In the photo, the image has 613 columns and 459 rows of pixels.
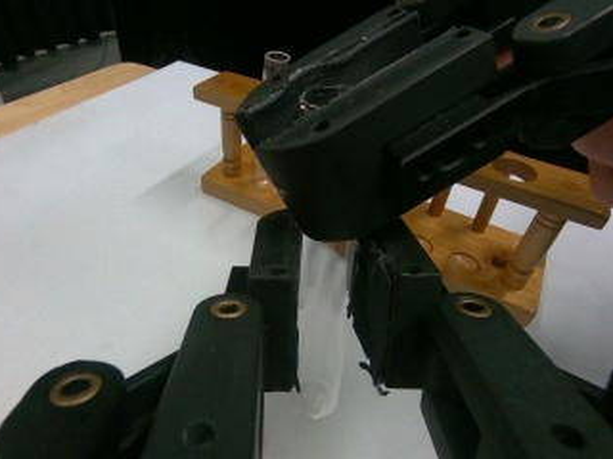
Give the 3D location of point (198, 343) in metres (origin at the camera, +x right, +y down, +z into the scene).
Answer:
(-0.017, 0.017, 0.063)

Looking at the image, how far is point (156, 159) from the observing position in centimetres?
34.9

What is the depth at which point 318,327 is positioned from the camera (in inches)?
3.75

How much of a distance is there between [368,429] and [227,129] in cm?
20.6

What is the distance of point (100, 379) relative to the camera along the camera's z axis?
59 millimetres

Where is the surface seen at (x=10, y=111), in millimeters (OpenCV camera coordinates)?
(-315, -126, 425)

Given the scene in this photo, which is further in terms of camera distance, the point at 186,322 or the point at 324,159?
the point at 186,322

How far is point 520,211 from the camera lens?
34.0 cm

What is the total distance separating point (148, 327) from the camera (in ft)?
0.744

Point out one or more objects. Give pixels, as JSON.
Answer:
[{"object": "clear tube", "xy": [322, 326]}]

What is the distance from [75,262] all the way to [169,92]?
254 millimetres

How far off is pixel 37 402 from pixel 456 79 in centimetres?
8.5

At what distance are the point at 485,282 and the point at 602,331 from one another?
7.6 centimetres

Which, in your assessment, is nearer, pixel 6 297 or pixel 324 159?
pixel 324 159

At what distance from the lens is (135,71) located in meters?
0.528

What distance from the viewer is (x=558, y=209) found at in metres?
0.205

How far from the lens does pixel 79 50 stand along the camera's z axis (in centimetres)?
209.3

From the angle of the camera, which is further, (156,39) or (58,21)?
(58,21)
